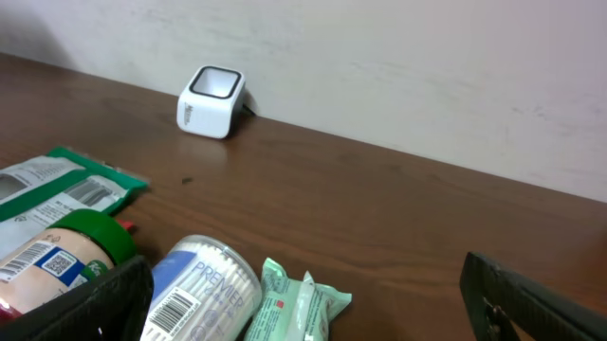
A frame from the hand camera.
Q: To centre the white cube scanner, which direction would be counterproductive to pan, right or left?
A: right
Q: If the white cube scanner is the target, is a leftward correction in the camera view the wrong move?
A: no
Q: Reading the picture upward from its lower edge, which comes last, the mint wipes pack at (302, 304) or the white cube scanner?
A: the white cube scanner
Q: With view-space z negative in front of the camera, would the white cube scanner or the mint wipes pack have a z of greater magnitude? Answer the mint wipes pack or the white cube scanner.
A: the white cube scanner
